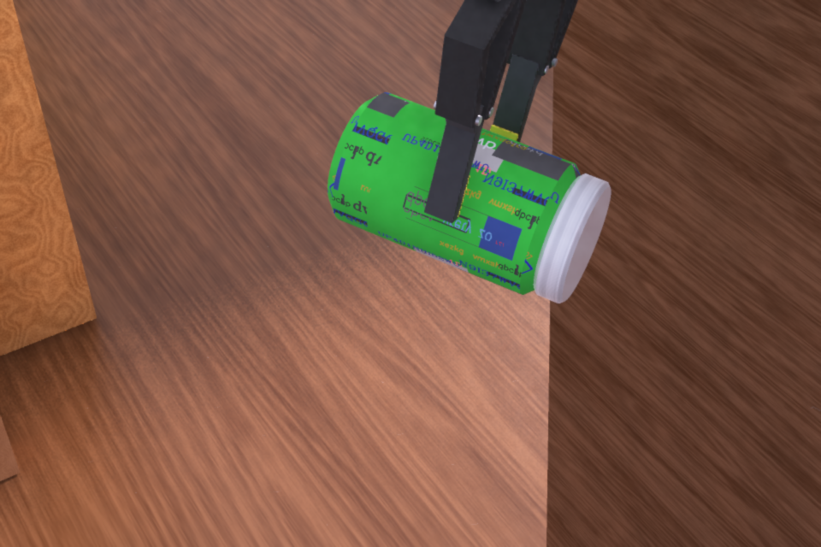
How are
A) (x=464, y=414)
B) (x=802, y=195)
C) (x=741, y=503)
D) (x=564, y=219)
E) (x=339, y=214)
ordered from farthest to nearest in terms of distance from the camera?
1. (x=464, y=414)
2. (x=741, y=503)
3. (x=802, y=195)
4. (x=339, y=214)
5. (x=564, y=219)

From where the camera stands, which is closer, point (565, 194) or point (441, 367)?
point (565, 194)

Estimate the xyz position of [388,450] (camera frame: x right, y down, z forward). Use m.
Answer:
(-0.029, 0.232, 1.792)

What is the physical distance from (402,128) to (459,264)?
0.234 feet

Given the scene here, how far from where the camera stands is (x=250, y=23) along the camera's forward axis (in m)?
2.695

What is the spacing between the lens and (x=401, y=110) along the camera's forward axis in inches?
26.33

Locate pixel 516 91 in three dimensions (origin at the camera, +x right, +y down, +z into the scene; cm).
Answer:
(5.3, -9.2, 68.9)

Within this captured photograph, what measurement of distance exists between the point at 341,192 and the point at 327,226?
1.509 meters

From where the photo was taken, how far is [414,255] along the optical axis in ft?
6.901

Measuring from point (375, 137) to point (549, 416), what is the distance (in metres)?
0.565

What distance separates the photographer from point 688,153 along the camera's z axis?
0.853m

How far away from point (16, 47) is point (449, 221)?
4.041ft

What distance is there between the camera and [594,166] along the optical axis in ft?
3.140

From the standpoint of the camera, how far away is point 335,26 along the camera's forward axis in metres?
2.666

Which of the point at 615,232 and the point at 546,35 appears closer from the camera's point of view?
the point at 546,35

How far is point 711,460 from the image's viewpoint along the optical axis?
0.965m

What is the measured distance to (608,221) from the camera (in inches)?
38.12
